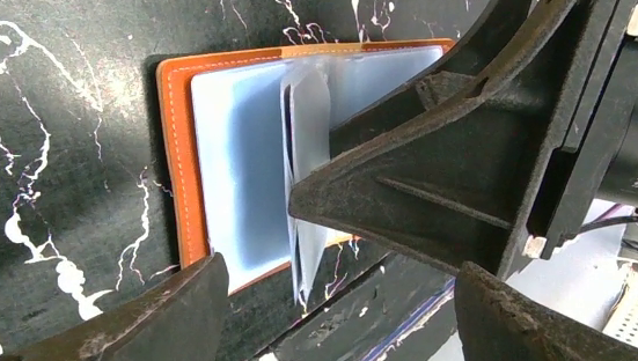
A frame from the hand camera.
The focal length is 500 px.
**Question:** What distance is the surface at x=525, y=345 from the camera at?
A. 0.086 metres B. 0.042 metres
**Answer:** A

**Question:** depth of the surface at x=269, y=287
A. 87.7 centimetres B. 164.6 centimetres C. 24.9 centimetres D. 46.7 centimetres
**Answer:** C

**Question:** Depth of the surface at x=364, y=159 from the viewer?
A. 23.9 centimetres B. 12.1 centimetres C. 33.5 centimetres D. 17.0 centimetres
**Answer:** D

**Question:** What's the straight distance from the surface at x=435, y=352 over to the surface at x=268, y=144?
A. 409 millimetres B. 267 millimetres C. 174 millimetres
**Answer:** B

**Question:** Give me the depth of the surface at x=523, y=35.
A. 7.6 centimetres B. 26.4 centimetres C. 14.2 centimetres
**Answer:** C

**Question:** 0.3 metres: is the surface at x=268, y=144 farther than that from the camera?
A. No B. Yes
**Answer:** A

